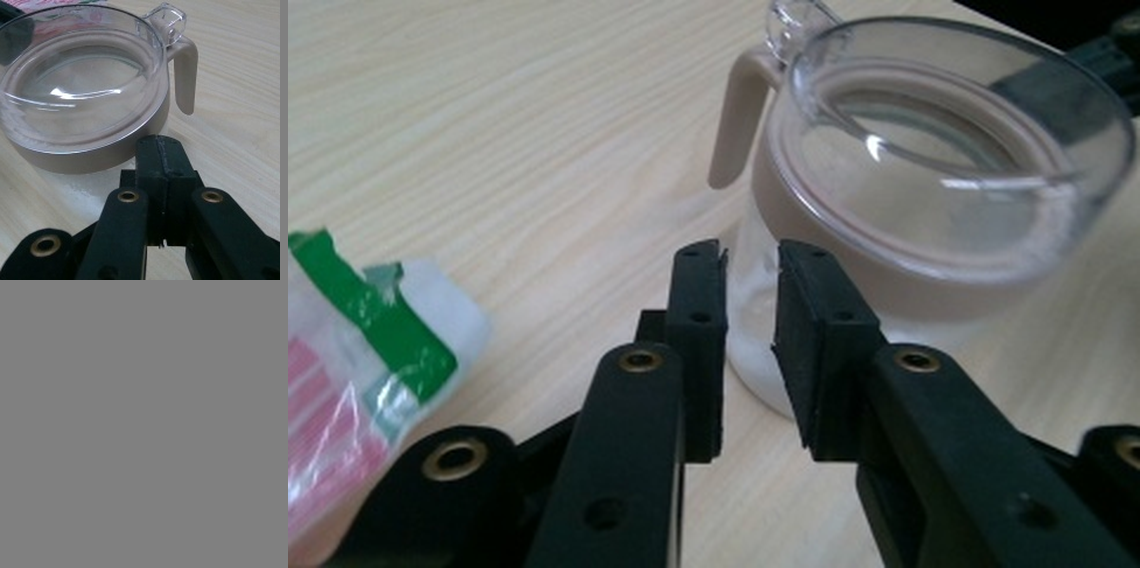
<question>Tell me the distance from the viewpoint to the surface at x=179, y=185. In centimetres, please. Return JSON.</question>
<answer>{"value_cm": 7.6}</answer>
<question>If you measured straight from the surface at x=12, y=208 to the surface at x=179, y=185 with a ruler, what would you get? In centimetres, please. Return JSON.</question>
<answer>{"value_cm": 14.9}</answer>
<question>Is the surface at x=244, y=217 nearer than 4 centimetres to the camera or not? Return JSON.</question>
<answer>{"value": false}</answer>
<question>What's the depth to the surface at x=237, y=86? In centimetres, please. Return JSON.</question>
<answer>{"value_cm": 23.3}</answer>
